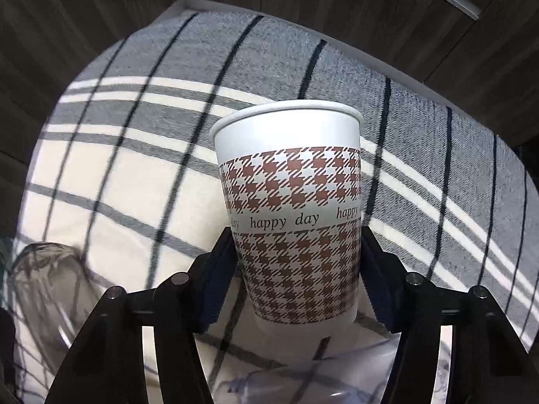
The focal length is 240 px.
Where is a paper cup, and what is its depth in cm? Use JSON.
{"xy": [287, 158], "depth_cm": 8.3}
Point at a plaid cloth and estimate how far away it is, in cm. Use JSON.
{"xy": [124, 185], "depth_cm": 13.8}
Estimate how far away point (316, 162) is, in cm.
8.5
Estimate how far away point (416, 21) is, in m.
0.49
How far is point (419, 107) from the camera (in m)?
0.17
